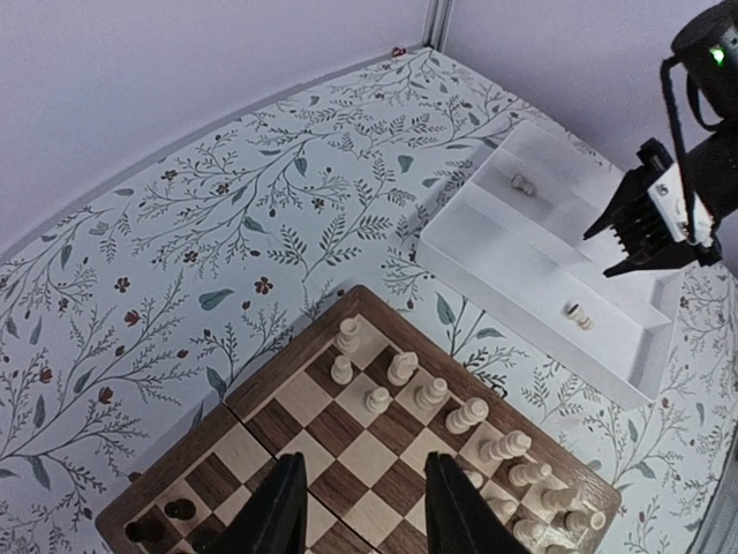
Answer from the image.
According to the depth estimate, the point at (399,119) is 48.4 cm from the camera.
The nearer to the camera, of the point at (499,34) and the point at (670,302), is the point at (670,302).
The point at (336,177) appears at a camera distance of 41.7 cm.
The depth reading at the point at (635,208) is 18.8 cm.
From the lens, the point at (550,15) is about 47.5 cm away.
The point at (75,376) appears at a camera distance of 27.4 cm.
